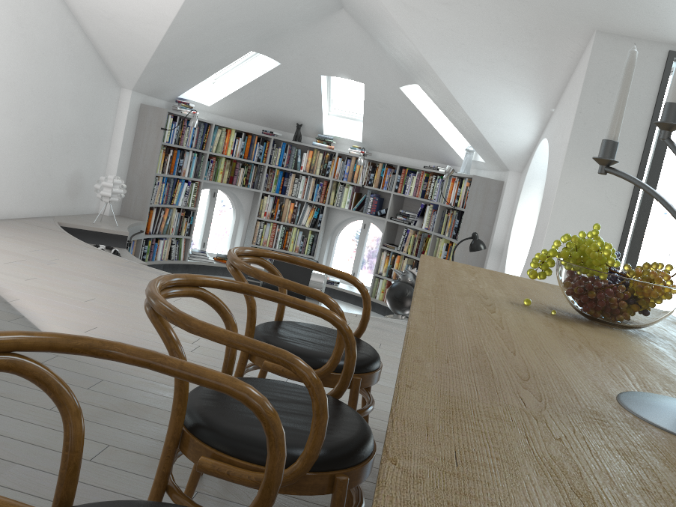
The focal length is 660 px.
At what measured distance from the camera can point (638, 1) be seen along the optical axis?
4340mm

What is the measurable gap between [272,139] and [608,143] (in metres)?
8.19

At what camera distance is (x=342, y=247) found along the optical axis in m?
31.9

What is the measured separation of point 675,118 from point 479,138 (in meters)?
5.95

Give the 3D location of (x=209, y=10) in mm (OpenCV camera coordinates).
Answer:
(-1182, -2240, 6062)

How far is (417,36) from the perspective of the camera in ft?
17.4

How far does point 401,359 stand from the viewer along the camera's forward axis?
41.6 inches

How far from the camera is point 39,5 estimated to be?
19.0ft

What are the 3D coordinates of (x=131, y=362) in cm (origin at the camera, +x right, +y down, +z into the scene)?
(-34, 18, 109)

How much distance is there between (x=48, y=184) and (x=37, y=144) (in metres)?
0.48

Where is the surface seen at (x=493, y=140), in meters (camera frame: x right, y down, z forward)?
(1.54, -1.12, 6.53)

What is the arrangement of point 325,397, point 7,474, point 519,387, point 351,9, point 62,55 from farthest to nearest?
point 351,9 → point 62,55 → point 7,474 → point 325,397 → point 519,387

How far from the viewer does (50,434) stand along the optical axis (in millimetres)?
2253

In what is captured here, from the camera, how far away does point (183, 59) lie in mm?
7131

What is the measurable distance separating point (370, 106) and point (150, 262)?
136 inches

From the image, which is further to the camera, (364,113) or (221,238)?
(221,238)

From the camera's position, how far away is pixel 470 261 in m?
7.45

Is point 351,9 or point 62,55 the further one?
point 351,9

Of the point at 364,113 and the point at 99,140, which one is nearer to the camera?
the point at 99,140

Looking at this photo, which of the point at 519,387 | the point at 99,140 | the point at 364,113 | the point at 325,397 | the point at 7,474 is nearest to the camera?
the point at 519,387

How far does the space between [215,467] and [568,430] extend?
0.75 meters

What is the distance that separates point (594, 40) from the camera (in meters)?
4.70

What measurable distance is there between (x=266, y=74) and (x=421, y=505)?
322 inches
